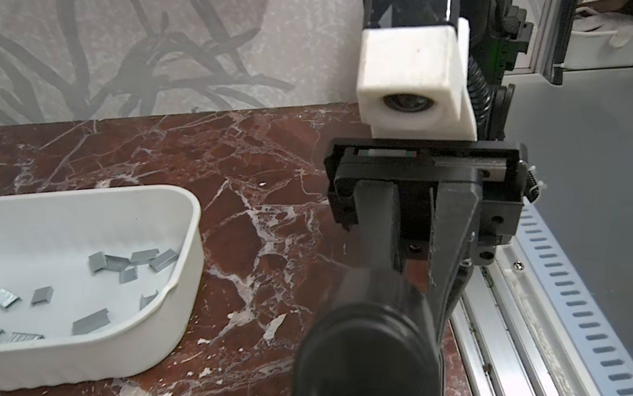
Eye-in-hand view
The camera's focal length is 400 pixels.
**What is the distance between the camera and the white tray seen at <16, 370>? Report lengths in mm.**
305 millimetres

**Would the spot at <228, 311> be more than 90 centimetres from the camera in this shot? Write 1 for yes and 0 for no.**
0

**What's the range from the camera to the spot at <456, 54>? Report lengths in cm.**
12.8 centimetres

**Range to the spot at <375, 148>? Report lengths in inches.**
8.1 inches

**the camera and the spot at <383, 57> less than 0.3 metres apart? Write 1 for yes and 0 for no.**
1

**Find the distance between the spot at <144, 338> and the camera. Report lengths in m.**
0.305 metres

